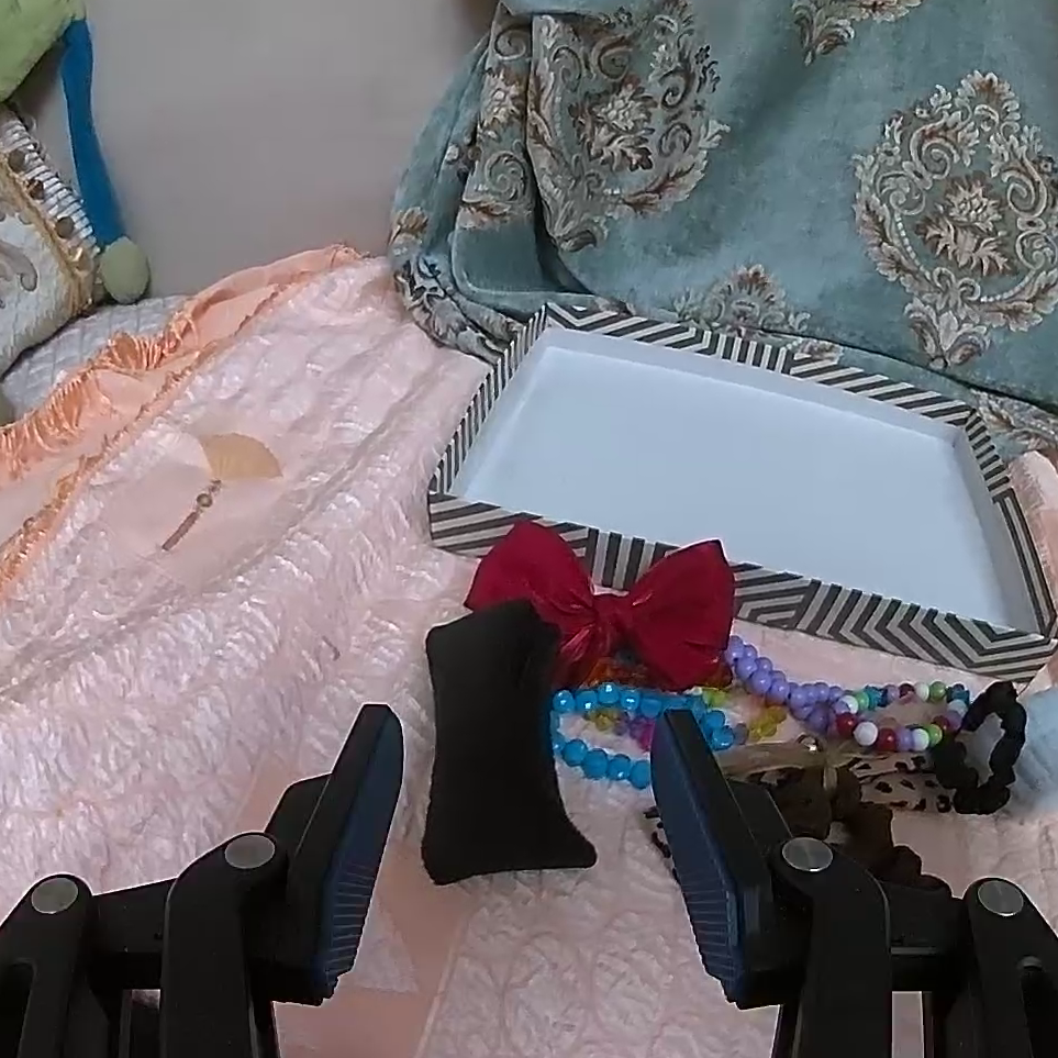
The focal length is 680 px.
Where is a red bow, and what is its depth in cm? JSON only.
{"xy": [675, 617], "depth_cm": 26.7}
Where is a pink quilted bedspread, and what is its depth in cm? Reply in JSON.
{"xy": [40, 688], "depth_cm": 22.8}
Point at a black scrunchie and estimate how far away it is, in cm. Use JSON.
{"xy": [973, 797], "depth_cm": 21.2}
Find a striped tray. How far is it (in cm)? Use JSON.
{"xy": [772, 598], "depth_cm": 29.5}
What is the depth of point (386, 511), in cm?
33.5
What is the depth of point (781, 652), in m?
0.302
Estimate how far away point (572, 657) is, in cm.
26.9
